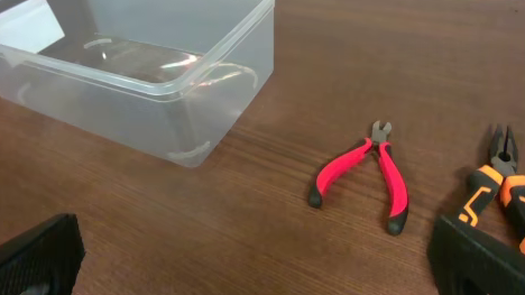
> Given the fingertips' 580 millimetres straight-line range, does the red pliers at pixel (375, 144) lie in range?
Yes.
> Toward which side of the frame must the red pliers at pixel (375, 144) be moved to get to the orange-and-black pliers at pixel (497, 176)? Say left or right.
Right.
